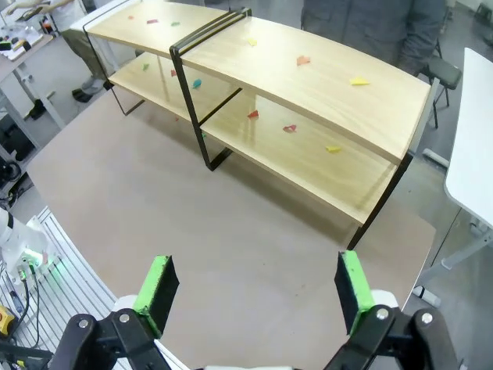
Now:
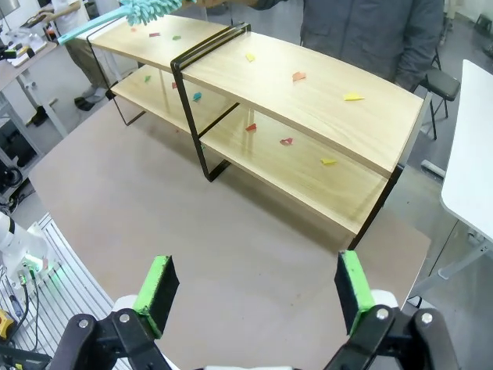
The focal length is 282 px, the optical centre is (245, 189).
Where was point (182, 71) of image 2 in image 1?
[181, 57]
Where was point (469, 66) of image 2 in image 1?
[471, 54]
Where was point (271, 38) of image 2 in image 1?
[273, 23]
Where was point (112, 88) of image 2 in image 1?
[110, 78]
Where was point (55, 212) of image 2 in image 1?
[54, 205]
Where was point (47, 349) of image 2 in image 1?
[48, 345]
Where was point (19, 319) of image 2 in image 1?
[20, 315]
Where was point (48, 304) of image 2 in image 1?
[48, 299]
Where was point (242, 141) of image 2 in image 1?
[244, 129]
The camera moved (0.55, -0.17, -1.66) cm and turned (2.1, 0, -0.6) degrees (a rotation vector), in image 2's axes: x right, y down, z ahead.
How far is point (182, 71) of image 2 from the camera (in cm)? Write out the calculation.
Same point in image 1: (181, 57)
Lens distortion: too large to triangulate
Depth by eye: about 47.8 cm
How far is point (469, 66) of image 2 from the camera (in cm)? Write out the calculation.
Same point in image 1: (471, 54)
Lens distortion: too large to triangulate
Depth by eye: about 106.7 cm
